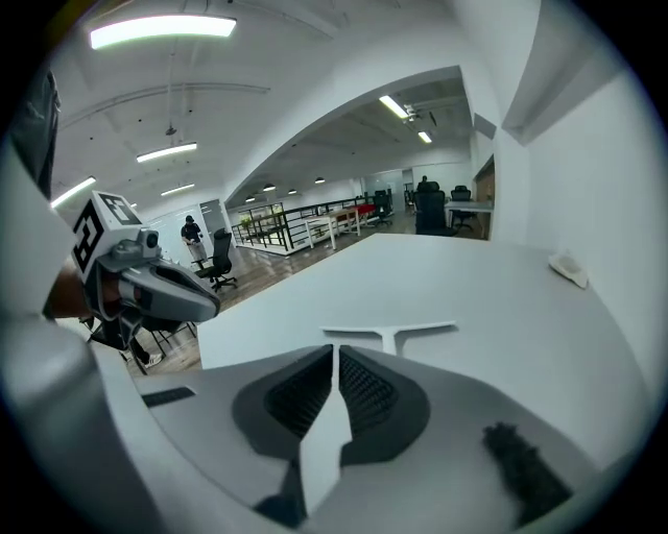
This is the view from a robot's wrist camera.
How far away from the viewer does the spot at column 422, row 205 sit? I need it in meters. 2.18 m, roughly.
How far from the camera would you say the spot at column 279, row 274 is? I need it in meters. The spot at column 279, row 274 sits about 2.63 m away.
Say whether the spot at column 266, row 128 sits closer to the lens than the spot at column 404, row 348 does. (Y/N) N
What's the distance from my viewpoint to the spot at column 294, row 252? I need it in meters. Around 3.69 m.
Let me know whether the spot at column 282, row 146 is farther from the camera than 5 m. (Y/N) N
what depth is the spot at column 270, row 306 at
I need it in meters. That's 0.42 m.
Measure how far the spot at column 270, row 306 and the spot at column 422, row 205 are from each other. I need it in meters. roughly 2.56 m
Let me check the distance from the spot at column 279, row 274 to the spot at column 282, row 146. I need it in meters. They're about 2.25 m apart.
